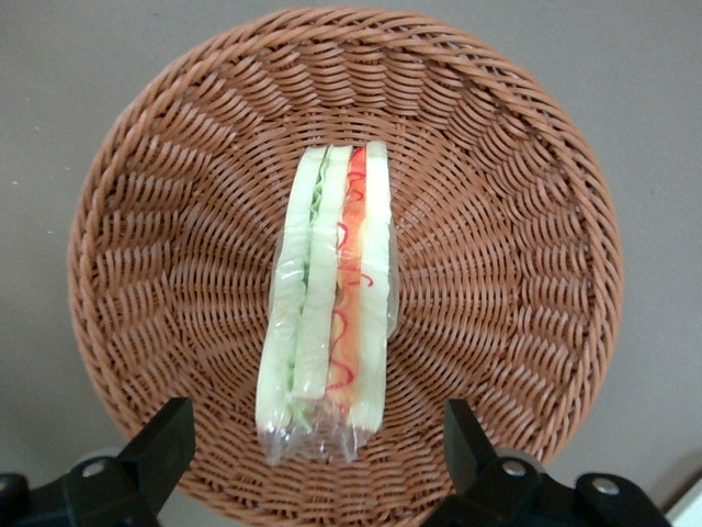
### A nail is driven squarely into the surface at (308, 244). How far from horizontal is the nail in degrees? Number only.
46

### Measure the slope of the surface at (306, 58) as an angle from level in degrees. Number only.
63

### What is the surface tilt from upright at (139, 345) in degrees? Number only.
31

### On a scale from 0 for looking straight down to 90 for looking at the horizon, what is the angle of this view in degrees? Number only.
10

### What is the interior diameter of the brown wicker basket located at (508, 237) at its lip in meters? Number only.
0.267

